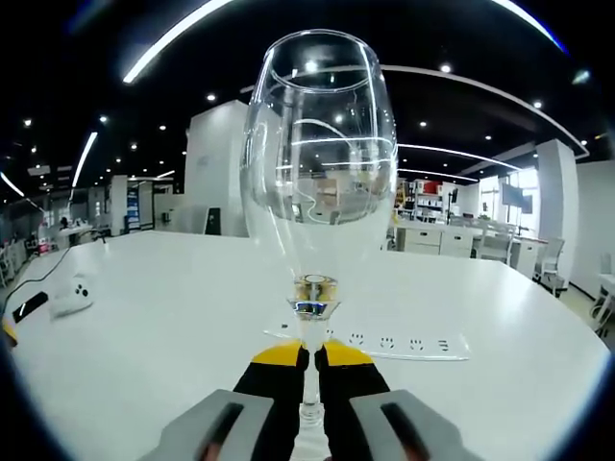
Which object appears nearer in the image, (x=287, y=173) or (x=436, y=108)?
(x=287, y=173)

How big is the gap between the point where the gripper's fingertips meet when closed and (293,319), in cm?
20.9

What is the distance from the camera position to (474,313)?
281mm

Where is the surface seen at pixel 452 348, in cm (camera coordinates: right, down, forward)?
(20.4, 15.1, 20.9)

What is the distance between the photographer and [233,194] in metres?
2.48

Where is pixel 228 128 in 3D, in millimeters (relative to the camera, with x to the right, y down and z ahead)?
(-1061, -1498, 2190)

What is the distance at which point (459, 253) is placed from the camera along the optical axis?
1822 millimetres

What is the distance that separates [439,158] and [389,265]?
574.2 centimetres

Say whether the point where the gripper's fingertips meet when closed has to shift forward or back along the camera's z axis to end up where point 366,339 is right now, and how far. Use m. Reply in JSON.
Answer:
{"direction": "forward", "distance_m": 0.134}

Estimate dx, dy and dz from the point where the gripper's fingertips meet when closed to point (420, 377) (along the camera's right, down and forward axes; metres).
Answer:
(0.119, 0.103, 0.045)

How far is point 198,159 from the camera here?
2.38 metres

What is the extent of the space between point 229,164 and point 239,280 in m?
2.28

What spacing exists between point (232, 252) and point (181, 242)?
1.340 ft

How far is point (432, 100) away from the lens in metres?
2.25

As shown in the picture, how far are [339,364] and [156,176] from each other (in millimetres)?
7678

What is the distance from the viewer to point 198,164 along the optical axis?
7.855 feet

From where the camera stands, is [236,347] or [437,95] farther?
[437,95]

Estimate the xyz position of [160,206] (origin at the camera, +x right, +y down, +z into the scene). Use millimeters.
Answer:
(-5724, -1386, 6208)

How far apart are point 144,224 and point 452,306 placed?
8.95 m

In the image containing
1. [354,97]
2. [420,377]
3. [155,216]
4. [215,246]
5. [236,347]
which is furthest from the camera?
[155,216]

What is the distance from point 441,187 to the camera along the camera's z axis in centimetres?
474.4

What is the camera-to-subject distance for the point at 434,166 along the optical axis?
15.325 ft

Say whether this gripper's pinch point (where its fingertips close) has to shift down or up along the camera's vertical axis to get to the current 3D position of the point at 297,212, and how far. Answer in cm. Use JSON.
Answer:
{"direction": "up", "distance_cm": 6.8}

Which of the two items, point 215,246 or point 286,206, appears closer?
point 286,206

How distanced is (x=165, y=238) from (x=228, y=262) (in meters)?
0.74

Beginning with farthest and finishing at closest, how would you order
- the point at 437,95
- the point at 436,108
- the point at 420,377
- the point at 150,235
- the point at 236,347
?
the point at 436,108, the point at 437,95, the point at 150,235, the point at 236,347, the point at 420,377

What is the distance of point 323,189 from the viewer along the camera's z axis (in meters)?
0.08
